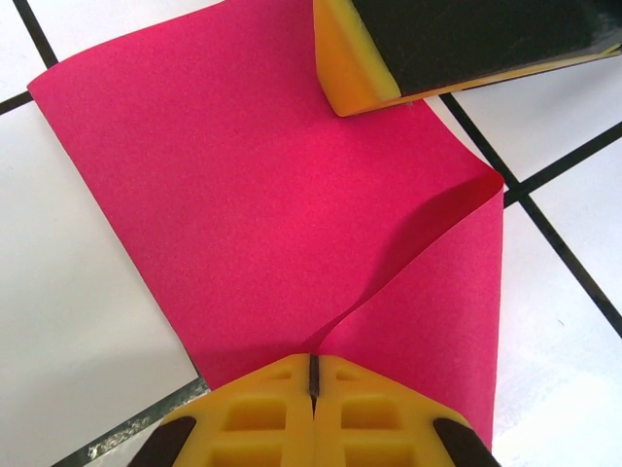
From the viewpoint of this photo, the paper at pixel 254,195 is 10.8 cm away.
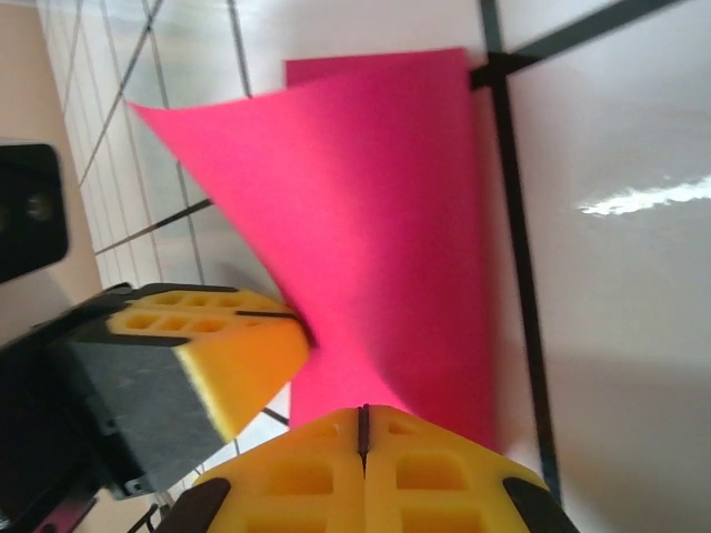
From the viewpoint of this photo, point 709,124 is 5.6 cm away.
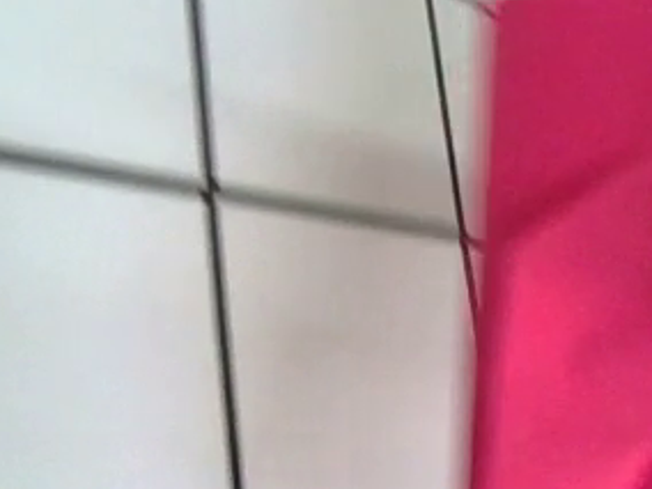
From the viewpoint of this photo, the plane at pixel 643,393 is 17.4 cm away.
